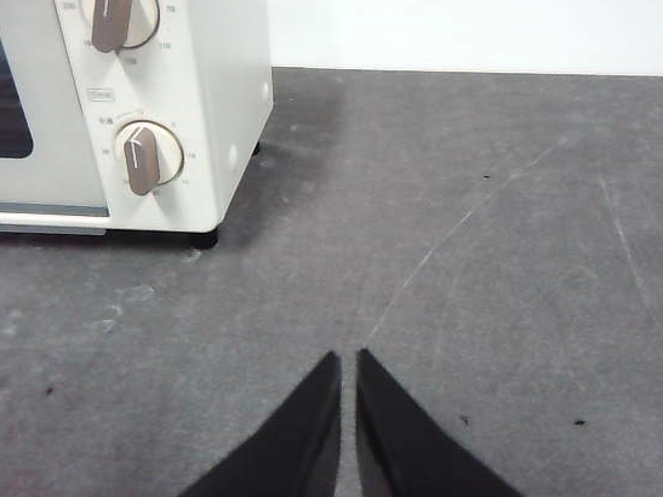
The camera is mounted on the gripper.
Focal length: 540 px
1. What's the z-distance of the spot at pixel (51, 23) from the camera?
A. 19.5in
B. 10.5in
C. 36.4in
B. 10.5in
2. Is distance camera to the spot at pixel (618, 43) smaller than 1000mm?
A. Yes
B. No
A. Yes
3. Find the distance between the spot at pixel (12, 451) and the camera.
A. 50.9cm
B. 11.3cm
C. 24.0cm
C. 24.0cm
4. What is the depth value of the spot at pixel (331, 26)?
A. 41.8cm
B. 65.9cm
B. 65.9cm
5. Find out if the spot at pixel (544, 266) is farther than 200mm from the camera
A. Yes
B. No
A. Yes
